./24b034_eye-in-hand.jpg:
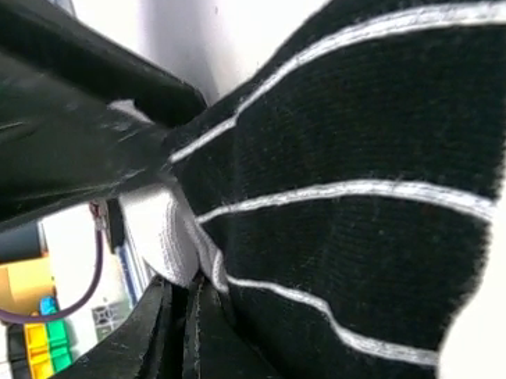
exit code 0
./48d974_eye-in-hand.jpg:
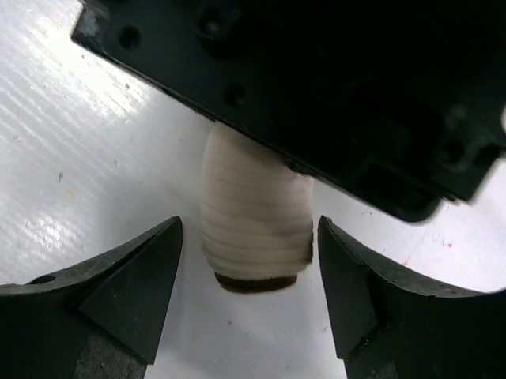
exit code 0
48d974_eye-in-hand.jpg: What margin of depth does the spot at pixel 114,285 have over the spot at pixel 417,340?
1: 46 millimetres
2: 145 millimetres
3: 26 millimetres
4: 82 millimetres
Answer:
3: 26 millimetres
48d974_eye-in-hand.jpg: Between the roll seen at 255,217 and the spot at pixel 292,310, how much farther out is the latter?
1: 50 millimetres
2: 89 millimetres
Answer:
1: 50 millimetres
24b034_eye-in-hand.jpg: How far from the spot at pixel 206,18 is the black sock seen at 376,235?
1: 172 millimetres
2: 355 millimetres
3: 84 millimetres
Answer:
3: 84 millimetres
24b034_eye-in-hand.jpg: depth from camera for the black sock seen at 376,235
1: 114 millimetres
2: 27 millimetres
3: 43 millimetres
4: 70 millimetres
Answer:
4: 70 millimetres
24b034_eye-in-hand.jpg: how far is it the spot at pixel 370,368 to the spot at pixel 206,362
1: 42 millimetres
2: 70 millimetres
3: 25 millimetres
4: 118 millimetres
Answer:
3: 25 millimetres
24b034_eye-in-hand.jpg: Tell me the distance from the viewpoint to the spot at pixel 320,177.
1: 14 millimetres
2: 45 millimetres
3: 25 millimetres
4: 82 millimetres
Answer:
4: 82 millimetres
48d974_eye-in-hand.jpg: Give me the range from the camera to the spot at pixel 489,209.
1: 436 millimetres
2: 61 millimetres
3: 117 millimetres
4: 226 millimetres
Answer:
4: 226 millimetres
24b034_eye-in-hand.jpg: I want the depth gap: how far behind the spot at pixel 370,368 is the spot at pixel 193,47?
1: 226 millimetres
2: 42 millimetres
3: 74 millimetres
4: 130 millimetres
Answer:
3: 74 millimetres
